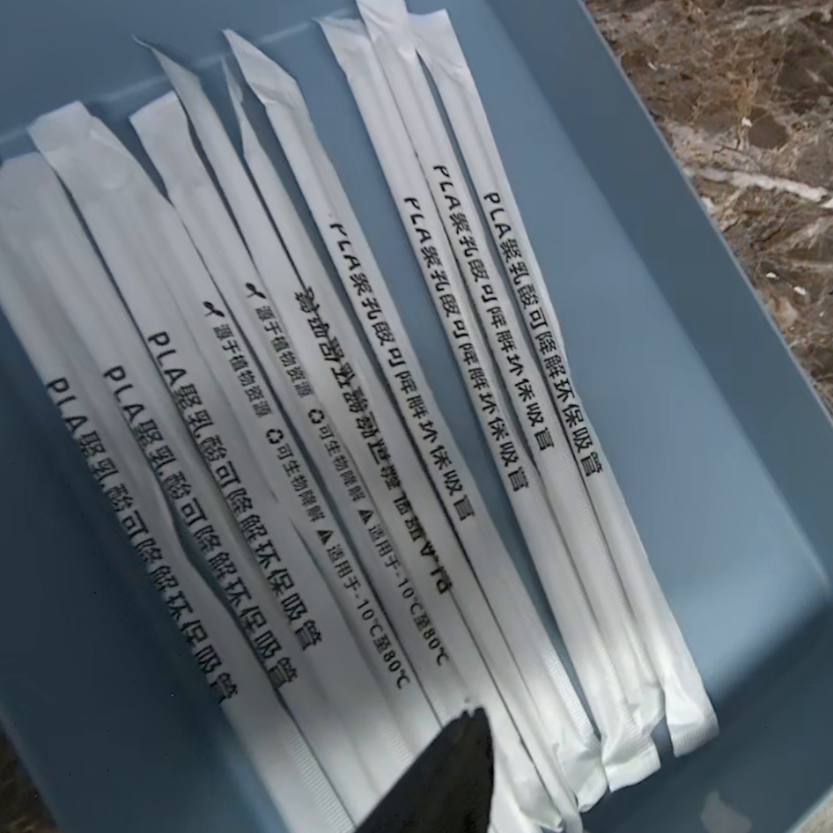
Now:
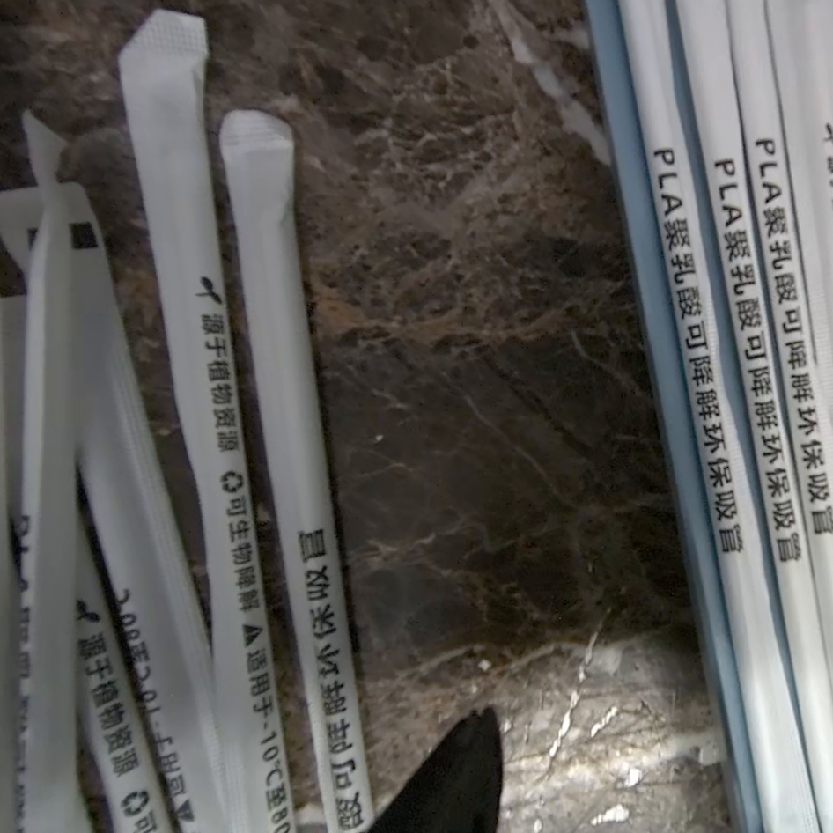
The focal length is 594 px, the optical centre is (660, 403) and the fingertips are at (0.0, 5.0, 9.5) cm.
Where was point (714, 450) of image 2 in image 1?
[179, 617]
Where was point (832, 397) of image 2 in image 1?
[284, 525]
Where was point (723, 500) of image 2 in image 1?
[202, 657]
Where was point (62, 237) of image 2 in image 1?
out of view
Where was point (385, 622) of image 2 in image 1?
out of view
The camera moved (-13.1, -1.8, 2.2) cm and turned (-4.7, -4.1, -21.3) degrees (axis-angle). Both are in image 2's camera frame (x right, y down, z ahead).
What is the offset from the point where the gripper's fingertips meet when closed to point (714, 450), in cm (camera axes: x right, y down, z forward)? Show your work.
In image 1: (179, 617)
Lens distortion: small
With the camera's turn undone = (179, 617) rotated by (4.7, 4.1, 21.3) degrees = (218, 387)
Disparity in x = 218 - 714 = -496 px
Pixels from centre = 218 - 660 = -442 px
Depth = (focal length · move right - pixels from centre · move ahead) / disparity = (594 · (-13.1) - (-442) · 2.2) / (-496) = (-7781.4 - (-972.4)) / (-496) = -6809 / (-496) = 13.7 cm
Right of the camera = (x - centre x) · depth / focal length = (714 - 660) · 13.7 / 594 = 1.2 cm
Down from the camera = (y - centre y) · depth / focal length = (450 - 403) · 13.7 / 594 = 1.1 cm
Offset = (right, down, depth) - fingertips = (1.2, 1.1, 13.7) - (0.0, 5.0, 9.5) = (1.2, -3.9, 4.2) cm
Would the fingertips close on that exact spot? no
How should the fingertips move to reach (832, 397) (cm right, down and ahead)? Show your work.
In image 1: (284, 525)
Lens distortion: small
With the camera's turn undone = (284, 525) rotated by (4.7, 4.1, 21.3) degrees = (333, 342)
Disparity in x = 333 - 832 = -499 px
Pixels from centre = 333 - 660 = -327 px
Depth = (focal length · move right - pixels from centre · move ahead) / disparity = (594 · (-13.1) - (-327) · 2.2) / (-499) = (-7781.4 - (-719.4)) / (-499) = -7062 / (-499) = 14.2 cm
Right of the camera = (x - centre x) · depth / focal length = (832 - 660) · 14.2 / 594 = 4.1 cm
Down from the camera = (y - centre y) · depth / focal length = (397 - 403) · 14.2 / 594 = -0.1 cm
Offset = (right, down, depth) - fingertips = (4.1, -0.1, 14.2) - (0.0, 5.0, 9.5) = (4.1, -5.1, 4.7) cm
Would the fingertips close on that exact spot? no
